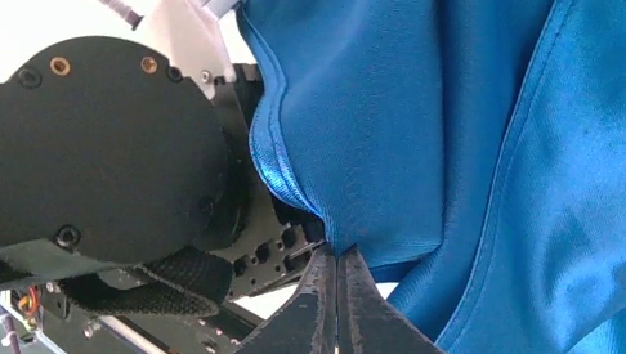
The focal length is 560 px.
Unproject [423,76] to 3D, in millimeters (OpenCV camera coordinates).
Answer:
(38, -34, 188)

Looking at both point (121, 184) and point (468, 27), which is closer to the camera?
point (121, 184)

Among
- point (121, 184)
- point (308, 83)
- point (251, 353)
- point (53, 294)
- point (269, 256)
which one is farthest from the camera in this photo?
point (53, 294)

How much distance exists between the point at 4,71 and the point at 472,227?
0.516 metres

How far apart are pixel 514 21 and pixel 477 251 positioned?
0.095 metres

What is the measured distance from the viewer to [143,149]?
143mm

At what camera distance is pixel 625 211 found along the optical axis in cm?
21.1

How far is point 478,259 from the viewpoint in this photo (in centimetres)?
20.5

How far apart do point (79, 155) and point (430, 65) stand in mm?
117

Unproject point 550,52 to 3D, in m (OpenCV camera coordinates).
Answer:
(0.095, -0.050, 0.219)

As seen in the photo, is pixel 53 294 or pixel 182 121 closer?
pixel 182 121

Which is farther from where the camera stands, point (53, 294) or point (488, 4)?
point (53, 294)

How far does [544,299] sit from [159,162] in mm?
166

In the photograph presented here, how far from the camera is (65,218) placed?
129mm

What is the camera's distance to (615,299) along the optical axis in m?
0.220

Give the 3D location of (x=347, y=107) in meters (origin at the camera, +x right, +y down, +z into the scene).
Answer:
(0.010, -0.020, 0.163)

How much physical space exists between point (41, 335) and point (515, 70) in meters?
0.535

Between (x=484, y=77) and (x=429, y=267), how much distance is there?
75 mm

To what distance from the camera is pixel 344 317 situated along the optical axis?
96 mm

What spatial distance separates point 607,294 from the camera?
219 millimetres

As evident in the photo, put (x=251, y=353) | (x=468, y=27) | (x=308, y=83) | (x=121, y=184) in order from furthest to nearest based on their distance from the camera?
(x=468, y=27) > (x=308, y=83) > (x=121, y=184) > (x=251, y=353)

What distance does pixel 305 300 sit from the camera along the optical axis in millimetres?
102

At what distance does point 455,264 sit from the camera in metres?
0.198
